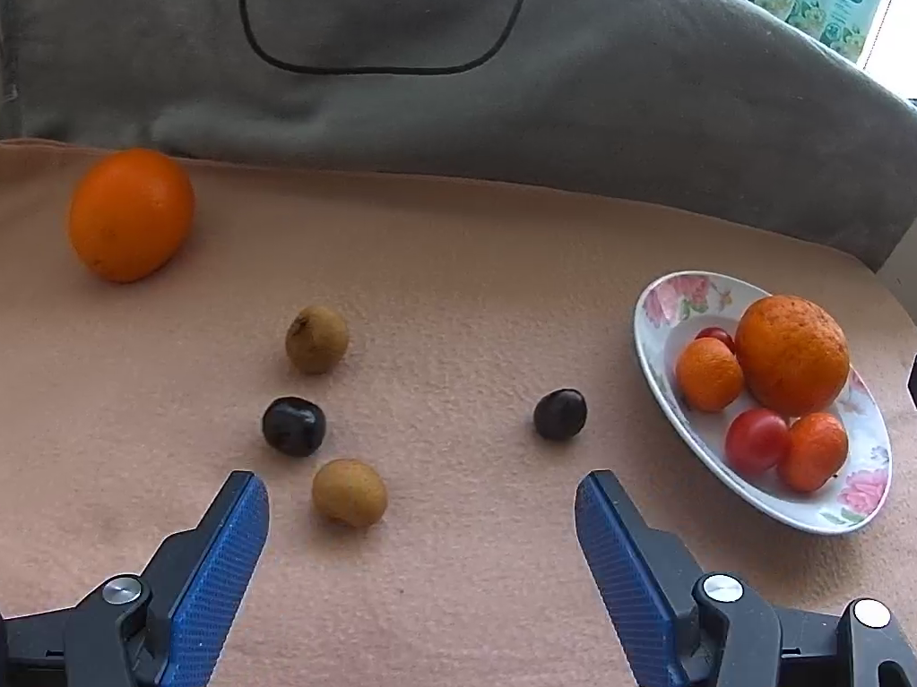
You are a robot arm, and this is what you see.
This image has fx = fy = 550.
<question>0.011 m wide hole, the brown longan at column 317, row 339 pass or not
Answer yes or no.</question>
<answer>No</answer>
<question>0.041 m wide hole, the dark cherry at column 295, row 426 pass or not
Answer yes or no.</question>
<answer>Yes</answer>
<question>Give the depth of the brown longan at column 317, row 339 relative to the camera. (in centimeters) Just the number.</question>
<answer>22.6</answer>
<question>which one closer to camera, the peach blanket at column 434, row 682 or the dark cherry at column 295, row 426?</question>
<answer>peach blanket</answer>
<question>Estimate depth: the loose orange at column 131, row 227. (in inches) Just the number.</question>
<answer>9.3</answer>
